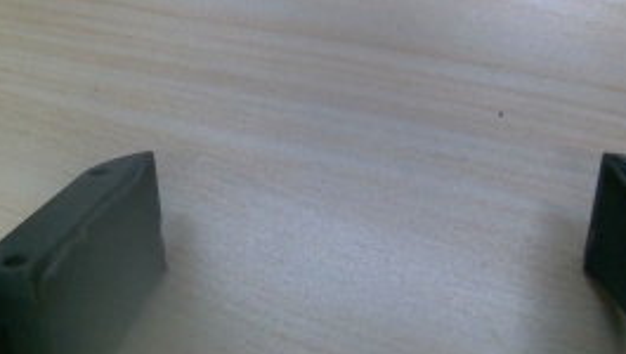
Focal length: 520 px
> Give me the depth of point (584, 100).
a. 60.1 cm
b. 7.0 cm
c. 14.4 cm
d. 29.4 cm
c
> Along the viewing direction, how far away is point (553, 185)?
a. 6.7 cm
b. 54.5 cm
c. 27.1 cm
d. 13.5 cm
d
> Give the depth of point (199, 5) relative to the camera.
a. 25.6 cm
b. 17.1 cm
b
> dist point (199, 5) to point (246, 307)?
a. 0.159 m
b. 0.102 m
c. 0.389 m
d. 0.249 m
b
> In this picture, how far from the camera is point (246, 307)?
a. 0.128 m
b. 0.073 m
a
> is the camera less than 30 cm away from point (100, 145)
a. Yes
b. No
a
